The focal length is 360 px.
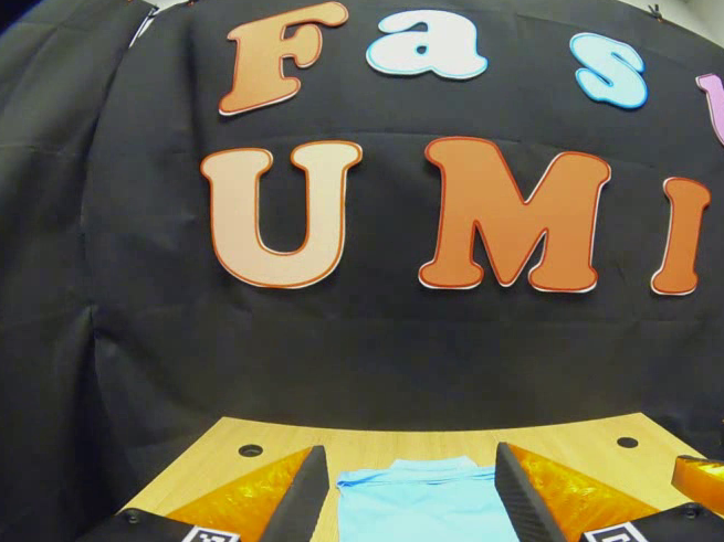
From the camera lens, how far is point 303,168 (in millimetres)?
636

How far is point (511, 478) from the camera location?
108mm

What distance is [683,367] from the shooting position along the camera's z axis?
0.594 metres

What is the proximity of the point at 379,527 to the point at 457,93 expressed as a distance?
0.849 metres

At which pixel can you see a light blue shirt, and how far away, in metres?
(418, 508), 0.442 metres

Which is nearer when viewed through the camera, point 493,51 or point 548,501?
point 548,501

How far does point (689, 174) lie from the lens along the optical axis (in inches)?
20.23

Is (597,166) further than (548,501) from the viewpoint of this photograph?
Yes

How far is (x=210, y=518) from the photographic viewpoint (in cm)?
7.9

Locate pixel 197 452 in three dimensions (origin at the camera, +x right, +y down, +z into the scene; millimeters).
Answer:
(-374, 426, 612)

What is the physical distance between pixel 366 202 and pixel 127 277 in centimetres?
54.0

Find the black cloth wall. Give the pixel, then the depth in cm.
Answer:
(412, 338), 68.0 cm

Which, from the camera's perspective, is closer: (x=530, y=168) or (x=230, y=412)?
(x=530, y=168)

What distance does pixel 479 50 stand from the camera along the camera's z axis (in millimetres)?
543

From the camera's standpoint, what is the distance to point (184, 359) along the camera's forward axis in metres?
0.733

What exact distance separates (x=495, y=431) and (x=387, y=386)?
0.298 meters

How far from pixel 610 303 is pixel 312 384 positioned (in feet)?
2.228

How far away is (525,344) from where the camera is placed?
2.140ft

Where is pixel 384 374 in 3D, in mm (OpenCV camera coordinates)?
(43, 245, 705)
